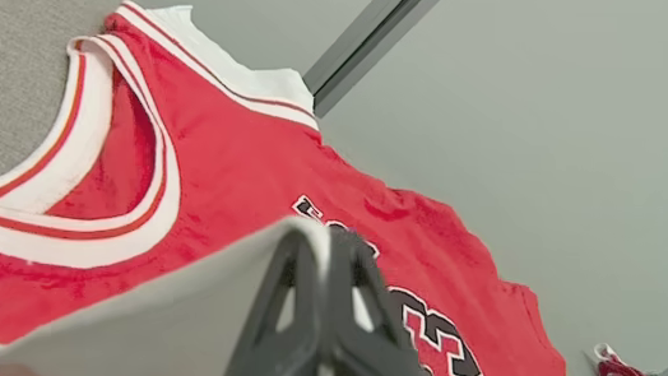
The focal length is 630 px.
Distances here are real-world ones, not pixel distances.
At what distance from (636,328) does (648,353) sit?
3.57 inches

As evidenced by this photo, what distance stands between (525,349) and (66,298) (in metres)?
0.35

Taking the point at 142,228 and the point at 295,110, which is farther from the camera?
the point at 295,110

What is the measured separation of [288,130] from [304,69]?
377 millimetres

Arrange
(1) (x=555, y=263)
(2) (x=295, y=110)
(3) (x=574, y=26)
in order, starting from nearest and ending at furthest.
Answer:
(2) (x=295, y=110)
(3) (x=574, y=26)
(1) (x=555, y=263)

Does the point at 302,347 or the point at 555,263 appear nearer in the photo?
the point at 302,347

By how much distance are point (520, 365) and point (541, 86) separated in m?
0.50

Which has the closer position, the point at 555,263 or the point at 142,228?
the point at 142,228

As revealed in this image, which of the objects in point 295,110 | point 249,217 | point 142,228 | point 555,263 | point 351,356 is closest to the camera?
point 351,356

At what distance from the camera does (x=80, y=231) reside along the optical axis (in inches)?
9.29

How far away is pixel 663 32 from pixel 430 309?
614 mm

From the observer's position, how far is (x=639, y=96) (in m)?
0.86

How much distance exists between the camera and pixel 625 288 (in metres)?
1.12

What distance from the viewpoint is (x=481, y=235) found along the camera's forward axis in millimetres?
1005

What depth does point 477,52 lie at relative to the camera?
803 millimetres

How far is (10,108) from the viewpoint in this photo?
10.55 inches

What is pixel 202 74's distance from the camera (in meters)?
0.39

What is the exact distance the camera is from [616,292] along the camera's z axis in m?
1.12

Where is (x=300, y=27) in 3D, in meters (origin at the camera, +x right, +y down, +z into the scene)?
(-0.042, -0.193, 0.750)

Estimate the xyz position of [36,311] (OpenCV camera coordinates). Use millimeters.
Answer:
(-98, 41, 208)

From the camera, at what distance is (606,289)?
111.4 cm

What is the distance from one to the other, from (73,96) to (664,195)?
0.94m

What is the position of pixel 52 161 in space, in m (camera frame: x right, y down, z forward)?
(-0.116, -0.011, 0.259)
